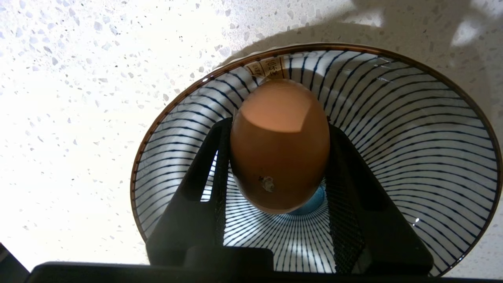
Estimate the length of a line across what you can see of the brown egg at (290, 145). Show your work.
Real span ≈ 4.0 cm
Endpoints: (231, 150), (329, 142)
Apparent span = √((329 − 231)² + (150 − 142)²) = 98 px
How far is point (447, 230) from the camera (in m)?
0.15
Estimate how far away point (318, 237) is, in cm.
17.0
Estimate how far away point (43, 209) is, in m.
0.18
